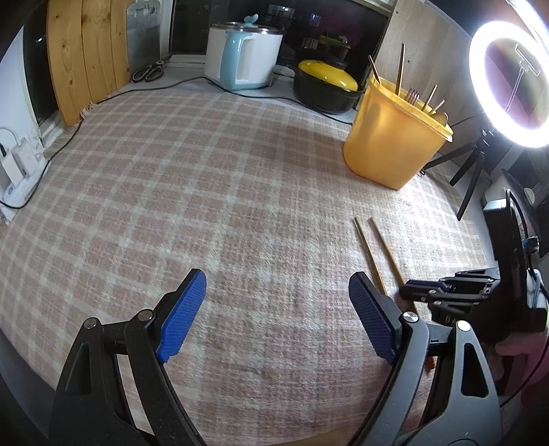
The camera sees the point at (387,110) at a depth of 0.210 m.
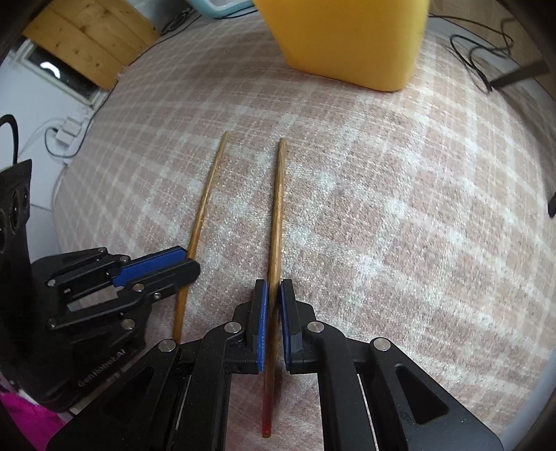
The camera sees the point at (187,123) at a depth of 0.182 m.
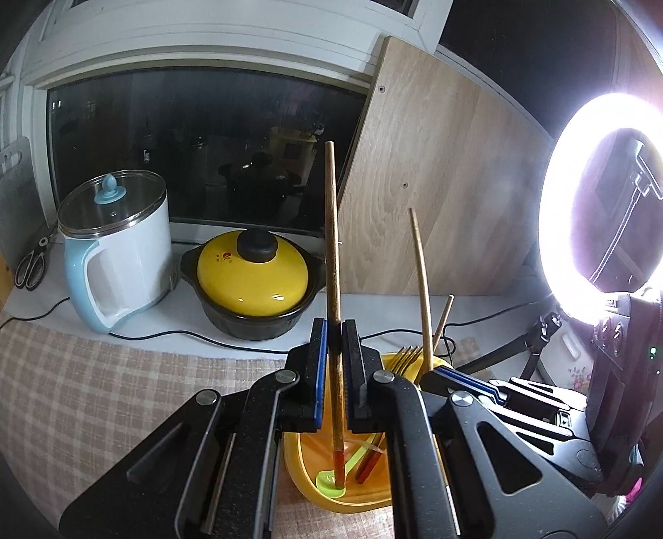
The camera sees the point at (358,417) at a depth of 0.065 m.
